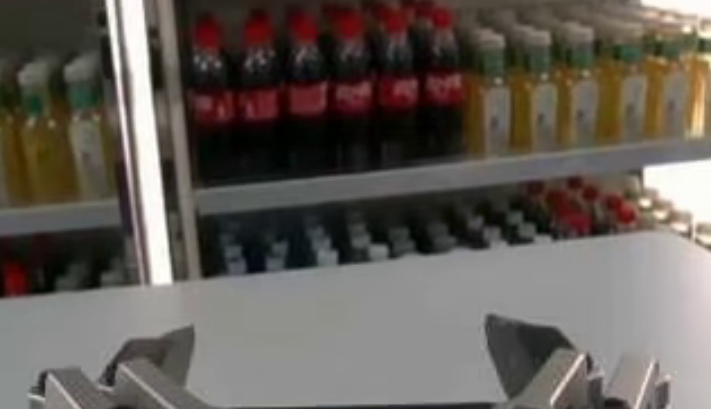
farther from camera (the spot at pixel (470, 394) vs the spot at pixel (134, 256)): The spot at pixel (134, 256).
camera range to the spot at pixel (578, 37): 1.16 m.
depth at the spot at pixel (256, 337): 0.51 m.
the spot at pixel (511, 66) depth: 1.18 m.
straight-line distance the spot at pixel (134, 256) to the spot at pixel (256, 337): 0.57 m.
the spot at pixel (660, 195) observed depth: 1.46 m.
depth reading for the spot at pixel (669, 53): 1.20 m.
